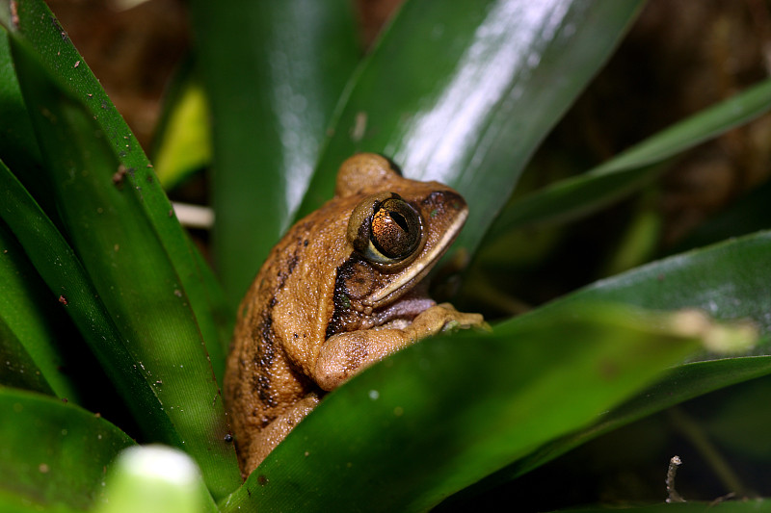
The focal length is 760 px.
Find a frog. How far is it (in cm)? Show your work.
Position in the image: (339, 297)
Endpoints: (235, 442), (432, 182)
Size in the image = √((432 − 235)² + (442 − 182)²) = 326 px
True size ≈ 5.0 cm
Distance from the camera = focal length × true size ÷ size in the image = 760 × 5.0 ÷ 326 = 11.7 cm
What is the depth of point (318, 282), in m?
0.12
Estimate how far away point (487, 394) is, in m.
0.07
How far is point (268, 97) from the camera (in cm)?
15.2
